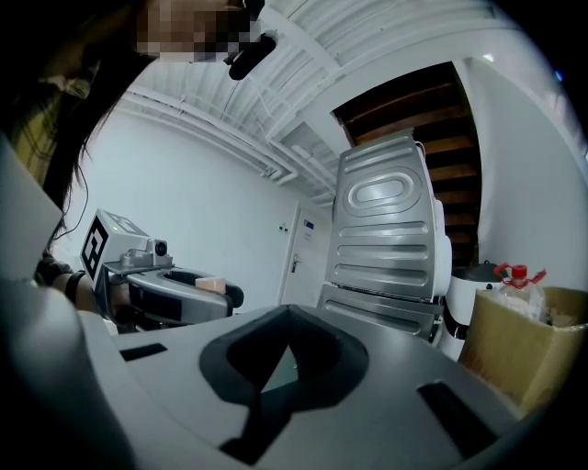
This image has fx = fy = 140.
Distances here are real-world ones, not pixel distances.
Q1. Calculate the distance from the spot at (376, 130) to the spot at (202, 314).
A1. 69.2 inches

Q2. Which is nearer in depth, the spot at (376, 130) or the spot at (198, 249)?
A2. The spot at (376, 130)

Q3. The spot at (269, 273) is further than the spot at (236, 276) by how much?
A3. 12.2 inches

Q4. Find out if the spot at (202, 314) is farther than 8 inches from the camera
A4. Nope

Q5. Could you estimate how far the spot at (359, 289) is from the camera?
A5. 20.6 inches

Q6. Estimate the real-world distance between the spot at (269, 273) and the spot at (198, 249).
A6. 41.0 inches

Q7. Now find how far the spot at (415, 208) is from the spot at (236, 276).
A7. 74.7 inches

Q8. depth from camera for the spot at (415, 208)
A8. 16.9 inches

